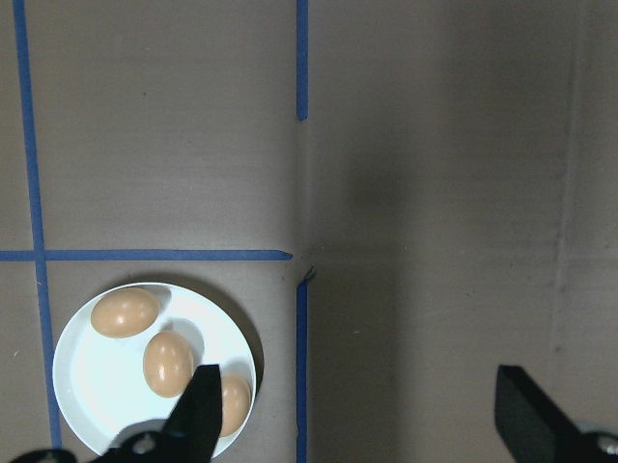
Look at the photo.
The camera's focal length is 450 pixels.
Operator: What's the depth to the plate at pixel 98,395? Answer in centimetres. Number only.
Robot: 41.7
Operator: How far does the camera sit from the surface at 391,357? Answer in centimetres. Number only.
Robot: 41.6
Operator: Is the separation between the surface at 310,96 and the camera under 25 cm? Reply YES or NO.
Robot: NO.
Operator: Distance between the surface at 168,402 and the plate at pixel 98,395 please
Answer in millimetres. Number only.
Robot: 66
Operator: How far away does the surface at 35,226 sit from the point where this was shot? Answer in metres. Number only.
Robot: 0.399
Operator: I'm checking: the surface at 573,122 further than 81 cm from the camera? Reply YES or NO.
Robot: NO.
